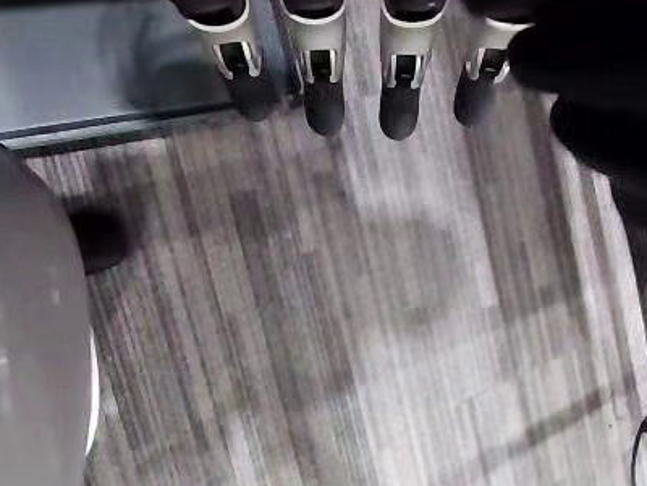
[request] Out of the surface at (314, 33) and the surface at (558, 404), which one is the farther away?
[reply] the surface at (558, 404)
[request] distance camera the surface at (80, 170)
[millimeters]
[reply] 568mm
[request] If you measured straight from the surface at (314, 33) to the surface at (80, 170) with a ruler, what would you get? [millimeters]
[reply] 511mm
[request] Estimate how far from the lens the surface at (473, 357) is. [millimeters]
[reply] 704mm
